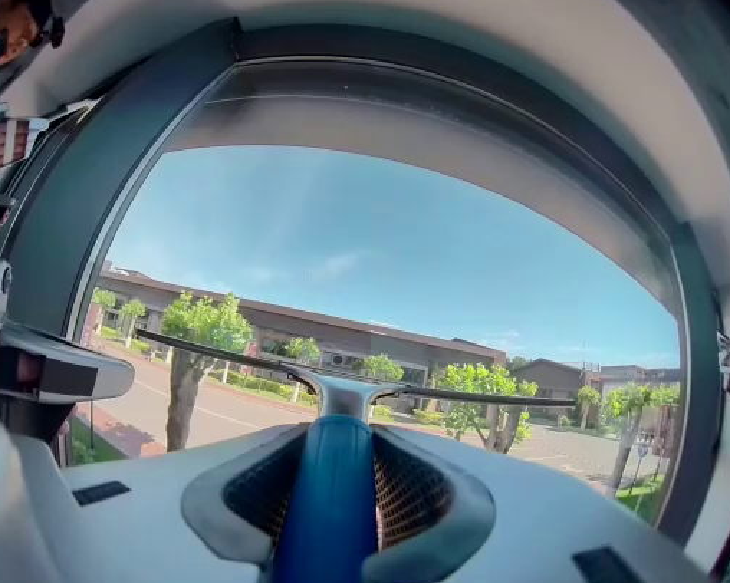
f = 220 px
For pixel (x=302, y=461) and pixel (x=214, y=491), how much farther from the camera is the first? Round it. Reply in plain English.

Roughly 3 cm farther from the camera.

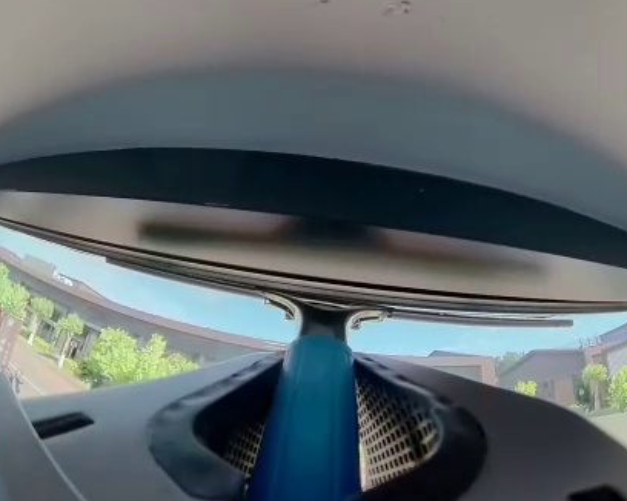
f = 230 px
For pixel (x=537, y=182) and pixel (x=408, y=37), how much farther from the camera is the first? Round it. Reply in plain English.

Roughly 5 cm farther from the camera.

